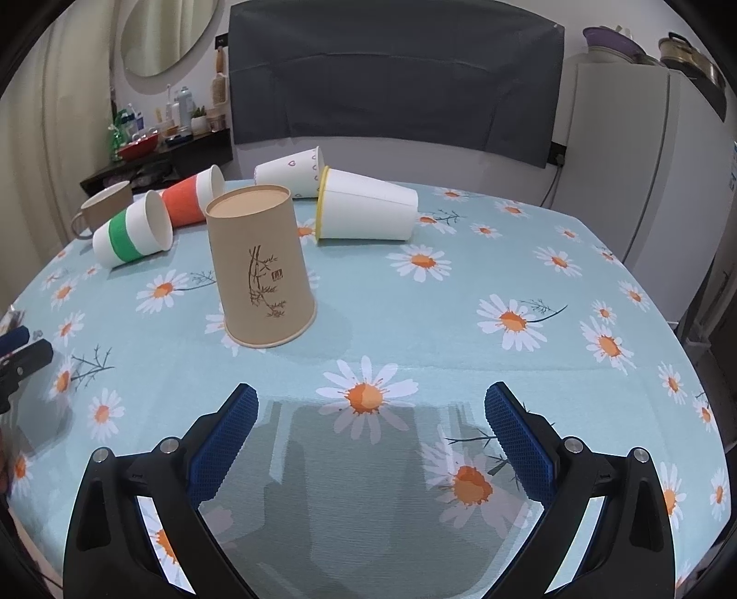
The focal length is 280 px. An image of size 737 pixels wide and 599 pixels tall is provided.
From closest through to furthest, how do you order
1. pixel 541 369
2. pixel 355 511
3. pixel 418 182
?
1. pixel 355 511
2. pixel 541 369
3. pixel 418 182

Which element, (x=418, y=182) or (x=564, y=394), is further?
(x=418, y=182)

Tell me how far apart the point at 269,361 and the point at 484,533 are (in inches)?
6.22

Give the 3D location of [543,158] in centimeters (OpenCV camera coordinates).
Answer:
(64.6, -54.4, 78.7)

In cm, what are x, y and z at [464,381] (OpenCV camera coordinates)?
(6.0, 4.6, 16.4)

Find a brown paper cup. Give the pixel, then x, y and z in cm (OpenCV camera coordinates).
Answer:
(260, 267), at (-5.9, -2.1, 14.6)

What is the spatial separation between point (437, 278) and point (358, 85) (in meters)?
0.856

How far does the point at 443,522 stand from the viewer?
10.1cm

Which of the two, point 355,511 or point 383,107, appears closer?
point 355,511

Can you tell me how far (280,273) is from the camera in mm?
156

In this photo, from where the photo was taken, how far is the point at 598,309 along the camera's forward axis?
0.739 feet

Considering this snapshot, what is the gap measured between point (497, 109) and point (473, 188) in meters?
0.319

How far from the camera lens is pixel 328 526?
0.099 meters

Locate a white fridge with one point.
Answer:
(645, 152)

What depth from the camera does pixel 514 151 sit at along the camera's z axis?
80.0 cm

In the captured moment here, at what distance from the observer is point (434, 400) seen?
0.154 m

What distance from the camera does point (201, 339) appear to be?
0.177 m

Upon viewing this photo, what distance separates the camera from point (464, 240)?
0.304 metres
